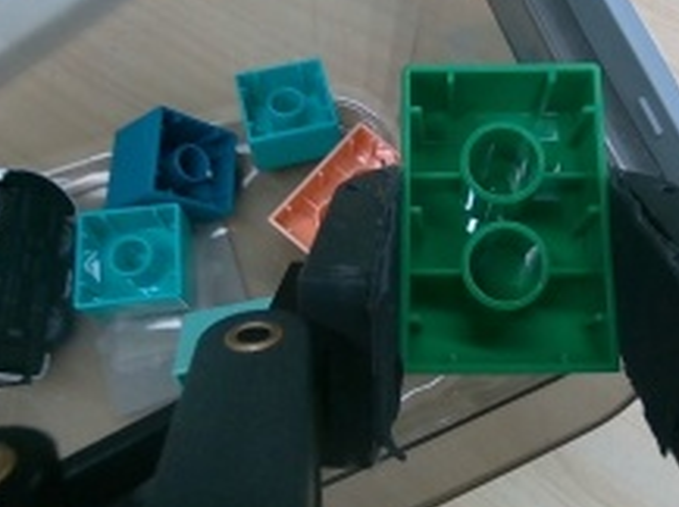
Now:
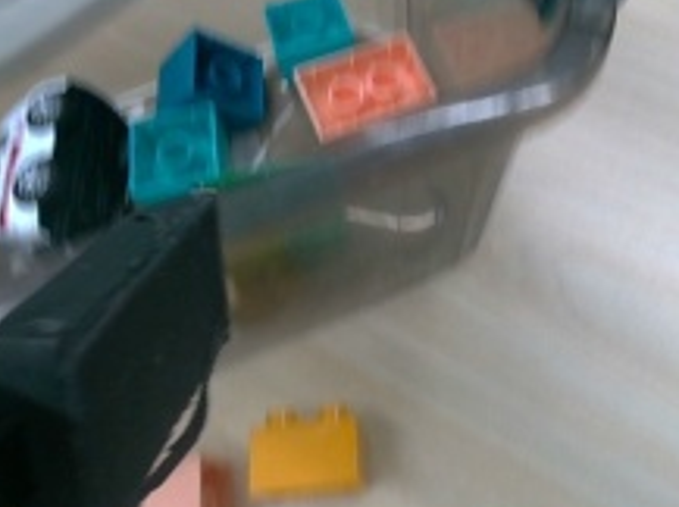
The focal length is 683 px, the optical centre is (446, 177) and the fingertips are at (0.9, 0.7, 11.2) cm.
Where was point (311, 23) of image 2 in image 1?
[289, 101]
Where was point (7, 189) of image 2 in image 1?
out of view
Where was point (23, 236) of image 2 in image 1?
out of view
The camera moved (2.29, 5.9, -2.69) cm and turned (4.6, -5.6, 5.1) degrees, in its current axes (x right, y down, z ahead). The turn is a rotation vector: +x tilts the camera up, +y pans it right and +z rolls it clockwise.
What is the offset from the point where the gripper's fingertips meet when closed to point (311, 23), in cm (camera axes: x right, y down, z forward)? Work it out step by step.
In image 1: (289, 101)
Lens distortion: small
With the camera's turn undone = (289, 101) rotated by (-4.6, 5.6, -5.1) degrees = (355, 168)
Shift in y = 168 - 23 = 145 px
Pixels from centre = 168 - 177 = -9 px
Depth = (focal length × move down - pixels from centre × move ahead) / shift = (683 × 5.9 - (-9) × (-2.69)) / 145 = (4029.7 - 24.21) / 145 = 4005.49 / 145 = 27.6 cm
Right of the camera = (x - centre x) × depth / focal length = (311 - 446) × 27.6 / 683 = -5.5 cm
Down from the camera = (y - centre y) × depth / focal length = (23 - 177) × 27.6 / 683 = -6.2 cm
Offset = (right, down, depth) - fingertips = (-5.5, -6.2, 27.6) - (0.9, 0.7, 11.2) = (-6.4, -6.9, 16.4) cm
Is that point where the fingertips would close? no
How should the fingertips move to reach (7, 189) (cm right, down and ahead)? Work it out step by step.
In image 1: out of view, so can't triangulate
Depth ≈ 22.4 cm
Right of the camera = (x - centre x) × depth / focal length = (7 - 446) × 22.4 / 683 = -14.4 cm
Down from the camera = (y - centre y) × depth / focal length = (189 - 177) × 22.4 / 683 = 0.4 cm
Offset = (right, down, depth) - fingertips = (-14.4, 0.4, 22.4) - (0.9, 0.7, 11.2) = (-15.3, -0.3, 11.2) cm
Is that point where the fingertips would close? no
